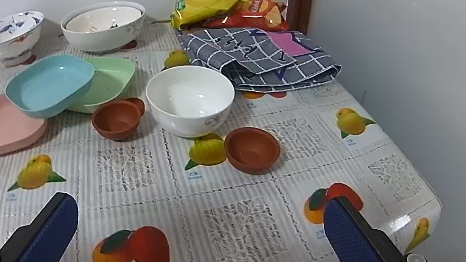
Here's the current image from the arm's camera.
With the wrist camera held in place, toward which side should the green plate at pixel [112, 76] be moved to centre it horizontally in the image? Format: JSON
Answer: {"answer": "right"}
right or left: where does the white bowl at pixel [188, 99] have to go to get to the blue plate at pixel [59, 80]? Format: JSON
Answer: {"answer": "left"}
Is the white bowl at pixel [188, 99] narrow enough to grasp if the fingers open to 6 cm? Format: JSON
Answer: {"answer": false}
